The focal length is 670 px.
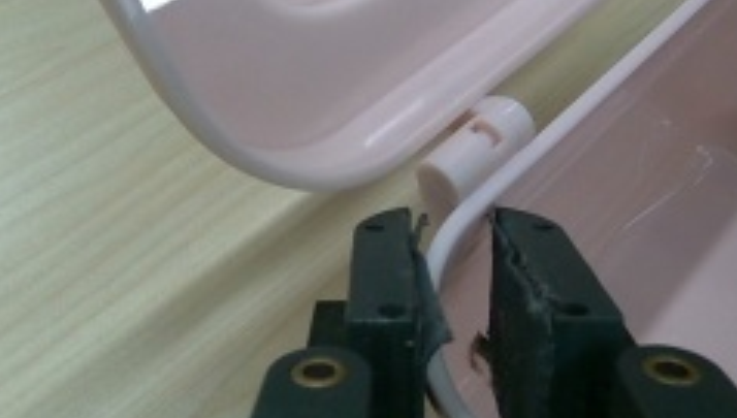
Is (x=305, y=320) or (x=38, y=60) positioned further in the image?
(x=38, y=60)

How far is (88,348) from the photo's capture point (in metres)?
0.222

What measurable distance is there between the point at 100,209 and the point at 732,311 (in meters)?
0.231

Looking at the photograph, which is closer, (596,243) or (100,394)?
(100,394)

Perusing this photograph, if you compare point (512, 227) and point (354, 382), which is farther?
point (512, 227)

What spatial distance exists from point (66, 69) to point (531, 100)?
201mm

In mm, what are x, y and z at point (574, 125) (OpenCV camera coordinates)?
(34, -14, 110)

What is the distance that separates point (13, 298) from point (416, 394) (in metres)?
0.198

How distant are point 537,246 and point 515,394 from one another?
19 millimetres

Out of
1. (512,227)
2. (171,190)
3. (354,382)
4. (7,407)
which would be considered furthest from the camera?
(171,190)

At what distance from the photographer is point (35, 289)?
9.18 inches

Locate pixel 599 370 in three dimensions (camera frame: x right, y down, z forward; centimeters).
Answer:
(2.5, 1.8, 7.2)

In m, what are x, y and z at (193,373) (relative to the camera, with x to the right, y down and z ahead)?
(-0.056, 0.053, 0.219)

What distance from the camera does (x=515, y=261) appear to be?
0.087 meters

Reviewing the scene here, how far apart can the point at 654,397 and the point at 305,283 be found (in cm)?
18.4

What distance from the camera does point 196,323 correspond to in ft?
0.749

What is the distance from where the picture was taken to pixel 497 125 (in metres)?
0.109

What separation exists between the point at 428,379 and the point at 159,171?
204 mm

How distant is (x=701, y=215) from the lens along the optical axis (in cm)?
24.8

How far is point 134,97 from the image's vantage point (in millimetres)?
286

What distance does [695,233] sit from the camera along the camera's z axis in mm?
244

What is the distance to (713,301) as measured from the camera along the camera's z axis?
0.231m

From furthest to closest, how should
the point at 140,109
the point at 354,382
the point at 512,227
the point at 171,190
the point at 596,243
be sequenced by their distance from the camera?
1. the point at 140,109
2. the point at 171,190
3. the point at 596,243
4. the point at 512,227
5. the point at 354,382
